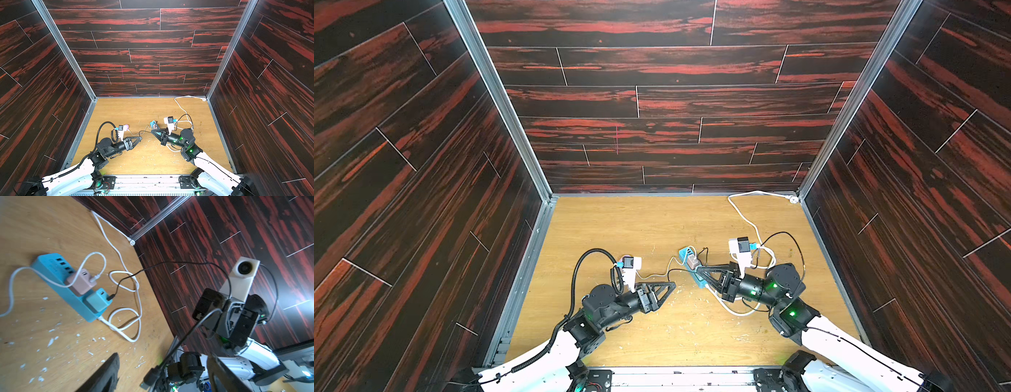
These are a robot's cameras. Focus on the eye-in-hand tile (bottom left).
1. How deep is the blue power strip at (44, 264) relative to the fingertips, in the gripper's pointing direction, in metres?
0.153 metres
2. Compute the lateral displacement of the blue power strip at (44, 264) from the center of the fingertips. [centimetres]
left by 22.5 centimetres
